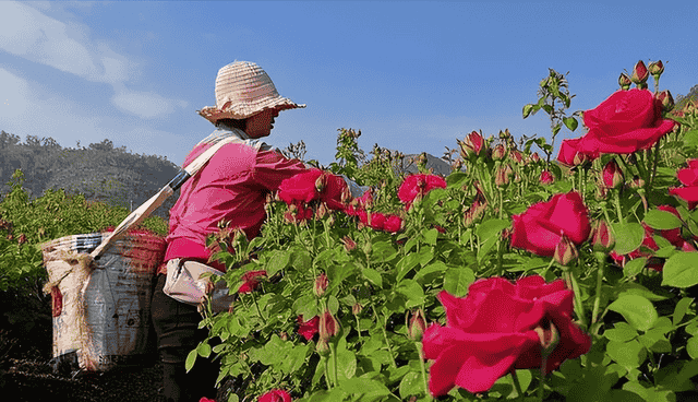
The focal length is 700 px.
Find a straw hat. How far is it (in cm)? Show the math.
Pixel: (244, 93)
Edge pixels: (197, 110), (304, 105)
Size in pixels = √((304 − 197)² + (110 − 105)²) = 107 px
Actual size ≈ 37.0 cm
Distance from the camera = focal length × actual size ÷ size in pixels = 700 × 37.0 ÷ 107 = 242.1 cm
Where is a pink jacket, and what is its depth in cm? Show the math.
Pixel: (225, 197)
Edge pixels: (158, 270), (276, 151)
Size in pixels = √((276 − 158)² + (270 − 151)²) = 168 px
Actual size ≈ 53.8 cm
Distance from the camera = focal length × actual size ÷ size in pixels = 700 × 53.8 ÷ 168 = 224.2 cm
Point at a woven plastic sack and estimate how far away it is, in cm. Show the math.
Pixel: (103, 298)
Edge pixels: (99, 370), (106, 232)
Size in pixels = √((106 − 99)² + (370 − 232)²) = 138 px
Actual size ≈ 50.1 cm
Distance from the camera = focal length × actual size ÷ size in pixels = 700 × 50.1 ÷ 138 = 254.1 cm
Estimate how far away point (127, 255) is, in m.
2.500
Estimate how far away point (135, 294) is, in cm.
254.4
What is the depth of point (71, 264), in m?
2.541
